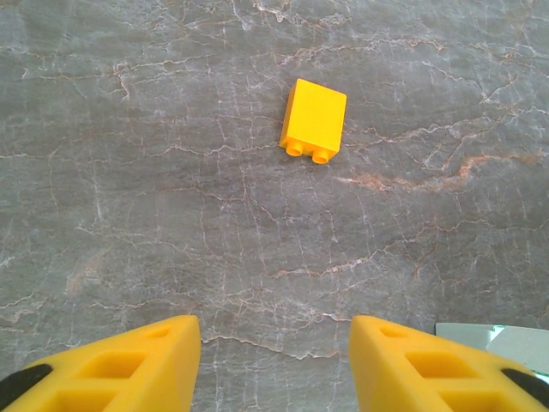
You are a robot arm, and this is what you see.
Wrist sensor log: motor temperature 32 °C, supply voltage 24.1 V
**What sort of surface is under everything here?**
A grey, veined stone-like surface

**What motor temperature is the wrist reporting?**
The motor temperature is 32 °C.

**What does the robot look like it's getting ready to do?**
Pick up a toy block

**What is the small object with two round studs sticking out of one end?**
It is a yellow-orange toy building brick.

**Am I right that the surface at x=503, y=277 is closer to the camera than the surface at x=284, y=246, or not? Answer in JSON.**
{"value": false}

